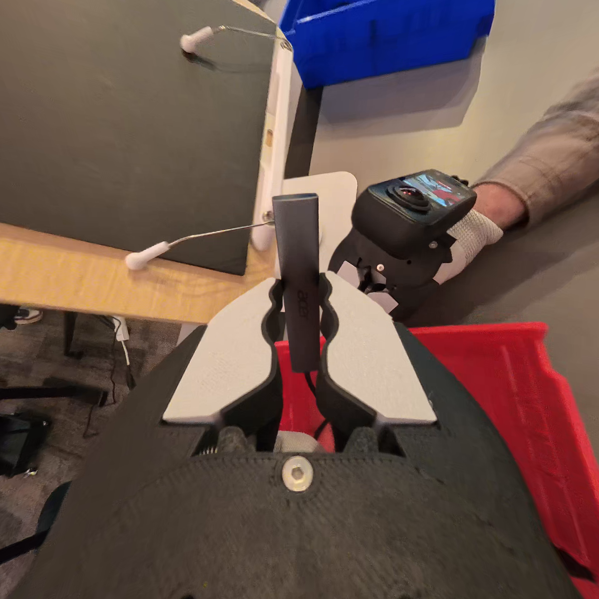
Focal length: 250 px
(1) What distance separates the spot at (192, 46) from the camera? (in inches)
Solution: 8.0 in, roughly.
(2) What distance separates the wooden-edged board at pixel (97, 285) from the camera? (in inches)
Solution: 5.6 in, roughly.
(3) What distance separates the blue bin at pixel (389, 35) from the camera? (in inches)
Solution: 14.4 in, roughly.
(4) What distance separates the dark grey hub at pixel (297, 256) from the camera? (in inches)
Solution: 5.1 in, roughly.
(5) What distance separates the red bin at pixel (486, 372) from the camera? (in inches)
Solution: 8.9 in, roughly.
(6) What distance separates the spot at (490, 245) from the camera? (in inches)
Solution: 11.4 in, roughly.
